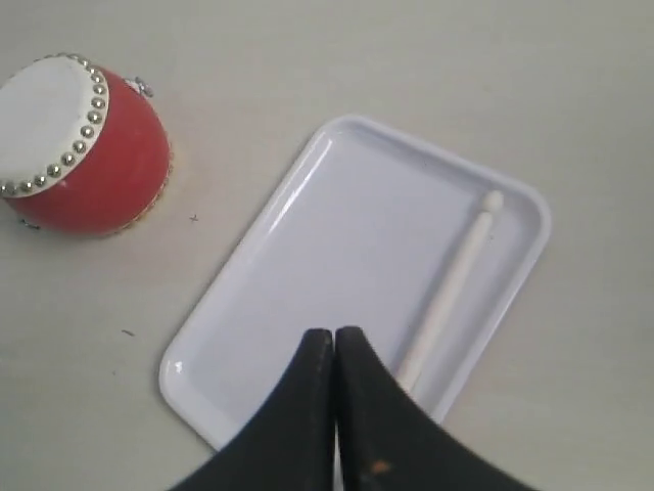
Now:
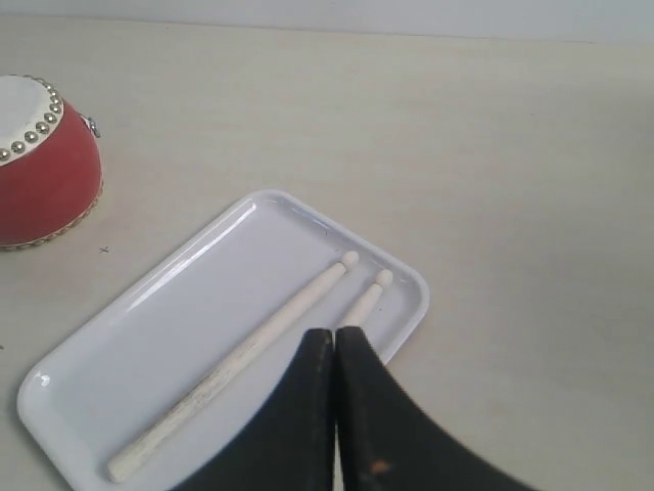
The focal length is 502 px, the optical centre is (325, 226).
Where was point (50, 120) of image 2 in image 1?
[99, 105]
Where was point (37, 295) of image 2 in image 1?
[146, 277]
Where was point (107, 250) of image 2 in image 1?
[197, 218]
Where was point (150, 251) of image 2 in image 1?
[237, 212]
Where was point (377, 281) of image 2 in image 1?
[485, 208]
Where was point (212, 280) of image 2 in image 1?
[306, 236]
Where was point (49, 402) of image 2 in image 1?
[188, 382]
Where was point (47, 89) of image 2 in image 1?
[84, 67]
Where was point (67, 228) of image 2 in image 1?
[152, 203]
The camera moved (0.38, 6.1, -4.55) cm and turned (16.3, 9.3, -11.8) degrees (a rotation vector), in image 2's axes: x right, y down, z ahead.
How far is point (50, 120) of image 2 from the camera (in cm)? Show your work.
Same point in image 1: (99, 105)
Lens distortion: small
Corrected for the turn = (99, 105) rotated by (-16.3, -9.3, 11.8) degrees = (22, 191)
Disparity in y = 191 − 120 = 71 px
Pixels from centre = 191 − 226 = -35 px
Depth = (focal length × move down − pixels from centre × move ahead) / disparity = (502 × 6.1 − (-35) × (-4.55)) / 71 = (3062.2 − 159.25) / 71 = 2902.95 / 71 = 40.9 cm
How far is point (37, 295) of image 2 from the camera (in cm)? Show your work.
Same point in image 1: (146, 277)
Lens distortion: small
Corrected for the turn = (146, 277) rotated by (-16.3, -9.3, 11.8) degrees = (8, 385)
Disparity in y = 385 − 295 = 90 px
Pixels from centre = 385 − 226 = 159 px
Depth = (focal length × move down − pixels from centre × move ahead) / disparity = (502 × 6.1 − 159 × (-4.55)) / 90 = (3062.2 − (-723.45)) / 90 = 3785.65 / 90 = 42.1 cm
